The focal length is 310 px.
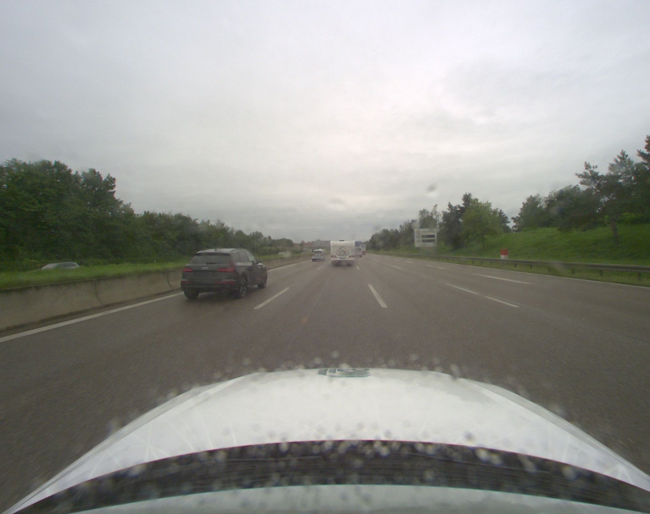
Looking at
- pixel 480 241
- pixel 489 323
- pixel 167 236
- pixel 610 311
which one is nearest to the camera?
pixel 489 323

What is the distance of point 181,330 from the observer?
6.28m

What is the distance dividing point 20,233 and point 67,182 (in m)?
10.1

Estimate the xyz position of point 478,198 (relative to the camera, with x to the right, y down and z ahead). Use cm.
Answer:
(2663, -999, 5291)

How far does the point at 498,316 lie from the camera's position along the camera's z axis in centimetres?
700

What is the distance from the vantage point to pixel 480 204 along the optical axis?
52.7 meters

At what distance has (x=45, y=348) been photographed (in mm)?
5300

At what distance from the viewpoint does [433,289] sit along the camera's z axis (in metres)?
12.0

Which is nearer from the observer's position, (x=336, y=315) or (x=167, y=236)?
(x=336, y=315)

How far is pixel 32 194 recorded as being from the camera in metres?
41.4

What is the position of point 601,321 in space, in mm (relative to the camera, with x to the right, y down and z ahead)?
(5757, 1328, 6309)

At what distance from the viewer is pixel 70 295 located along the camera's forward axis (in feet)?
27.2

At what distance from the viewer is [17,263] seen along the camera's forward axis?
3651 centimetres

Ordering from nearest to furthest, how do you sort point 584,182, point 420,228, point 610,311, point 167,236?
point 610,311 < point 584,182 < point 420,228 < point 167,236

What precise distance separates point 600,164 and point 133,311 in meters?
37.7

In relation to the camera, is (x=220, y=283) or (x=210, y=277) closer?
(x=210, y=277)

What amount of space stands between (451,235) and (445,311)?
2634 inches

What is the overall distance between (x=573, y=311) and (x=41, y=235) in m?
57.1

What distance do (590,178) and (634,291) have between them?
80.7 ft

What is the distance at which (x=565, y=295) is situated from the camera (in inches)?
394

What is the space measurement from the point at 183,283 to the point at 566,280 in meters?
16.1

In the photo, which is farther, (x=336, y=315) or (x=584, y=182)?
(x=584, y=182)

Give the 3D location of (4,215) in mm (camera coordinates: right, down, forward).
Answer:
(-39224, -5067, 40463)
